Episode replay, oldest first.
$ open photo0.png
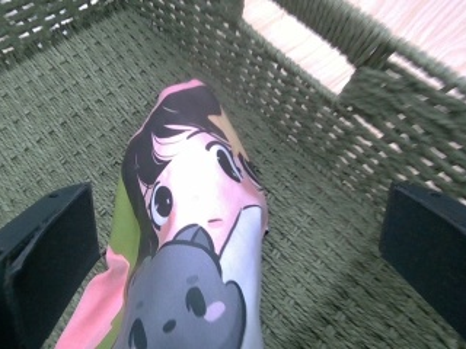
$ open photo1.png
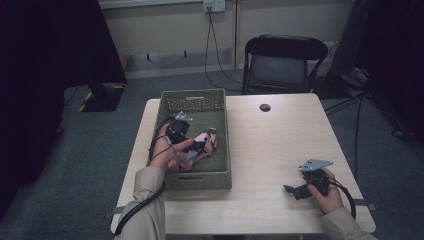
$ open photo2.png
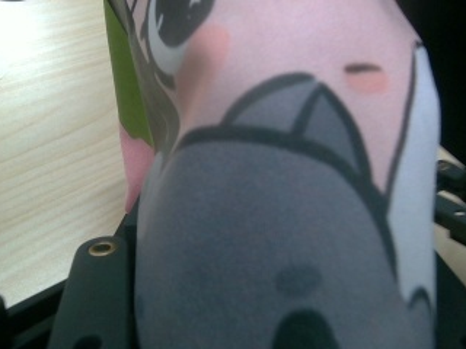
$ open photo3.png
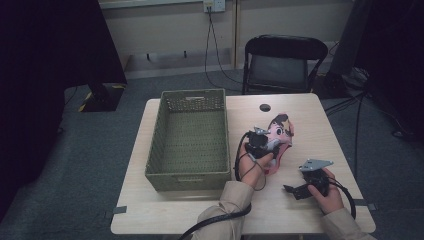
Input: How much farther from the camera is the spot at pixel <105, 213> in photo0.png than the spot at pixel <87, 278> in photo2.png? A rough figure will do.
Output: 140 mm
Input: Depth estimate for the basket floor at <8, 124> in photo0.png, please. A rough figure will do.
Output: approximately 220 mm
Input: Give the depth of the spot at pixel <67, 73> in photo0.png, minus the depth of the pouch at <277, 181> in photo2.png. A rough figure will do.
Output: 198 mm
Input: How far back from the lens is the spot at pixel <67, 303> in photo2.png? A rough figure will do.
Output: approximately 57 mm
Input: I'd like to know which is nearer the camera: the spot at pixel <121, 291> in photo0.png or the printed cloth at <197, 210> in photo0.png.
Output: the printed cloth at <197, 210> in photo0.png
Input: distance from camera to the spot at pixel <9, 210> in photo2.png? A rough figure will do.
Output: approximately 153 mm
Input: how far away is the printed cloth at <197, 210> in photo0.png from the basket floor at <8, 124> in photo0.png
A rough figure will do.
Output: approximately 185 mm
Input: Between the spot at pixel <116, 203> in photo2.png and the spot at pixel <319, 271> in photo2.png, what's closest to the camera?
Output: the spot at pixel <319, 271> in photo2.png
